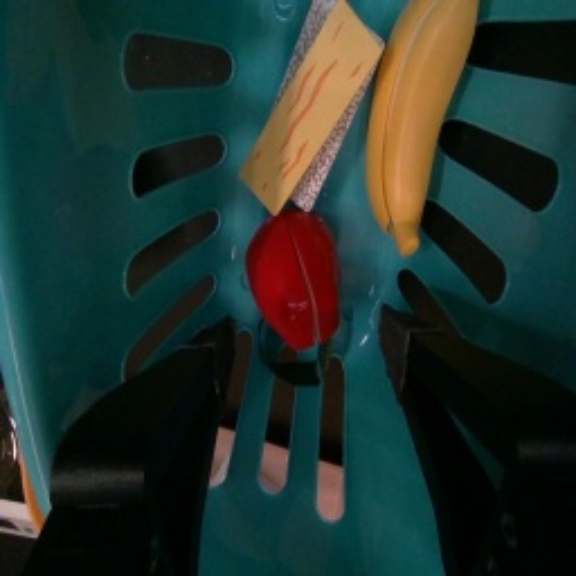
camera-to-spot at column 307, row 374 distance (centimetres)	22.0
